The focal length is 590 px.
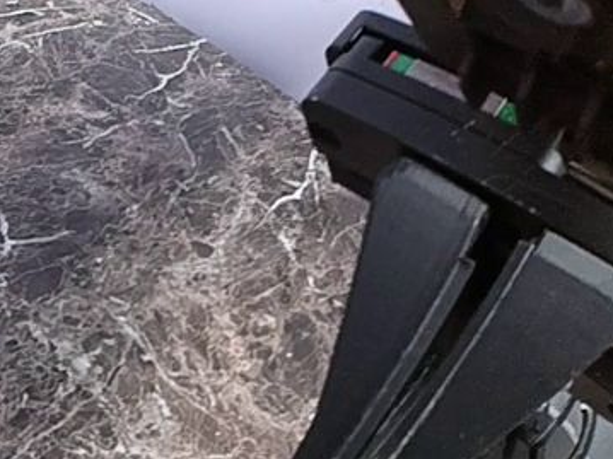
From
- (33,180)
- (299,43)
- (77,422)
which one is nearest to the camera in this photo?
(77,422)

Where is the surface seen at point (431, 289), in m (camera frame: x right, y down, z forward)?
(0.020, 0.009, 0.093)

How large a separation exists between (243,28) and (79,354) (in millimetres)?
516

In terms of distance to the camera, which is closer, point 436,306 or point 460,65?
point 460,65

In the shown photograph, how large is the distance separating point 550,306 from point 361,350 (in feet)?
0.104

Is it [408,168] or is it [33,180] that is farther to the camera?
[33,180]

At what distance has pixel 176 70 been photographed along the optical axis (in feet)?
1.823

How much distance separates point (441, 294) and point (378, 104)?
35 millimetres

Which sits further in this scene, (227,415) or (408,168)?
(227,415)

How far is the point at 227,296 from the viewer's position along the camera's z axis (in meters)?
0.384

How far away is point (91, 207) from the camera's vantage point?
1.221 feet

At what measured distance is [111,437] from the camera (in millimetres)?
272

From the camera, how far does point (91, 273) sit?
33.6cm

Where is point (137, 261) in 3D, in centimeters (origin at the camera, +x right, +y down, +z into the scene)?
(-10.7, 2.0, 36.1)

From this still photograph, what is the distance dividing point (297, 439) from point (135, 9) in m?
0.505

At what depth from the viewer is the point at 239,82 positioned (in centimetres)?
60.3

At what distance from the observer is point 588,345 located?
8.2 cm

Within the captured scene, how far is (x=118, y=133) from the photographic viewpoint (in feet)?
1.449

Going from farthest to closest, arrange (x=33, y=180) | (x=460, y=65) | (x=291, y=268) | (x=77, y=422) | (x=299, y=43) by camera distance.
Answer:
(x=299, y=43) > (x=291, y=268) > (x=33, y=180) > (x=77, y=422) > (x=460, y=65)

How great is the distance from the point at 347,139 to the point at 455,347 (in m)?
0.044

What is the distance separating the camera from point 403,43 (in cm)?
11.0

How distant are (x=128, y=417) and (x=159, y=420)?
0.68 inches

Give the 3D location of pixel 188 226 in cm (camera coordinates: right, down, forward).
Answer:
(-8.4, -0.3, 41.1)
